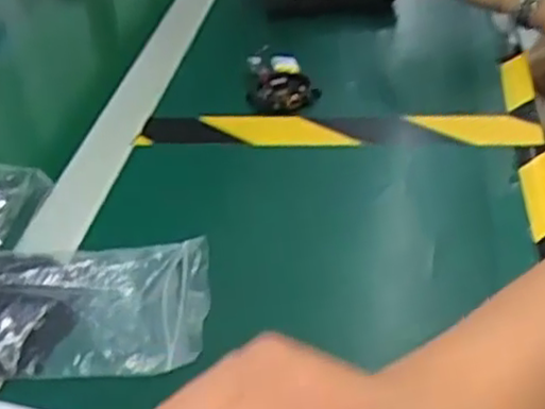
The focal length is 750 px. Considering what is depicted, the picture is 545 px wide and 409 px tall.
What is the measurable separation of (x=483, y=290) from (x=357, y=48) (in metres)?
0.255

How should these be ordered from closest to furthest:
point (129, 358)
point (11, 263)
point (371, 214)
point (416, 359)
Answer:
point (416, 359) → point (129, 358) → point (11, 263) → point (371, 214)

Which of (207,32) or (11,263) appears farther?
(207,32)

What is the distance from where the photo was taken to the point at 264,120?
1.869 feet

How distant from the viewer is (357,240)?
64.3 cm

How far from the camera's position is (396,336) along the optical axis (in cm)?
72.0

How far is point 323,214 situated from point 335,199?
2.1 cm

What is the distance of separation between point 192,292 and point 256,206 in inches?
7.46

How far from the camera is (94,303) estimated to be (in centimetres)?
41.8

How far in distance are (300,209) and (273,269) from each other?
0.256 feet

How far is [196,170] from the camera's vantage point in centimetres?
57.0

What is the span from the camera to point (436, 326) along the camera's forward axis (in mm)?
712

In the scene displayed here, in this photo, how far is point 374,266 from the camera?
2.191 feet

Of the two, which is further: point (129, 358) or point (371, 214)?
point (371, 214)

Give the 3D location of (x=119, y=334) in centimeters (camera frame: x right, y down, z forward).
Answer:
(-8.2, 7.0, 40.4)

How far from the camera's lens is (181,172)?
1.876 ft

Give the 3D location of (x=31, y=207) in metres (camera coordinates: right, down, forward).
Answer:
(-0.167, 0.002, 0.524)

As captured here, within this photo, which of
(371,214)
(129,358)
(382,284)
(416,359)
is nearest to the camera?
(416,359)

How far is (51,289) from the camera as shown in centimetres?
41.8

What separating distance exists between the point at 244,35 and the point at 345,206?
0.185m

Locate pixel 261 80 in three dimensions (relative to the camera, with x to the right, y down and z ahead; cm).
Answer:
(-0.8, -10.1, 60.6)

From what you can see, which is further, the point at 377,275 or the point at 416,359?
the point at 377,275

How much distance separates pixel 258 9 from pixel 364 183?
206 mm
